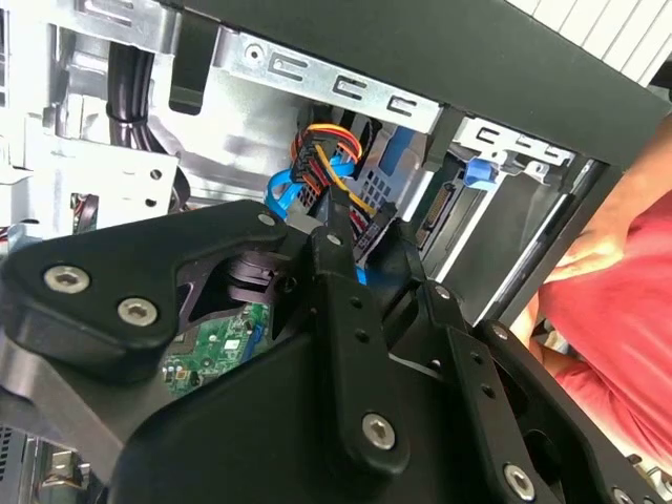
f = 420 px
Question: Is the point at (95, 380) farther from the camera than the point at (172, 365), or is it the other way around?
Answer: The point at (172, 365)

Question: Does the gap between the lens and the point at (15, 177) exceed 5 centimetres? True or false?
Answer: True

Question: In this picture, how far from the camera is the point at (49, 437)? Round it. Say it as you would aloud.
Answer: Seven centimetres

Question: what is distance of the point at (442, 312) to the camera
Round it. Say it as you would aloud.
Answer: Eleven centimetres

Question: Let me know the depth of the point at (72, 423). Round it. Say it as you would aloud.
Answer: Six centimetres

